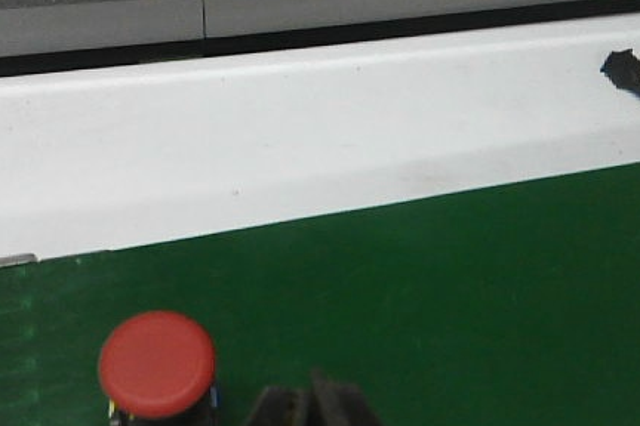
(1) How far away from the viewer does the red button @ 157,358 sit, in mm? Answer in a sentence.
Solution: Looking through the camera, the red button @ 157,358 is about 250 millimetres away.
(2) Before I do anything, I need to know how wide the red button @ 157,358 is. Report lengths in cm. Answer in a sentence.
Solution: The span of the red button @ 157,358 from edge to edge is 3.9 centimetres.
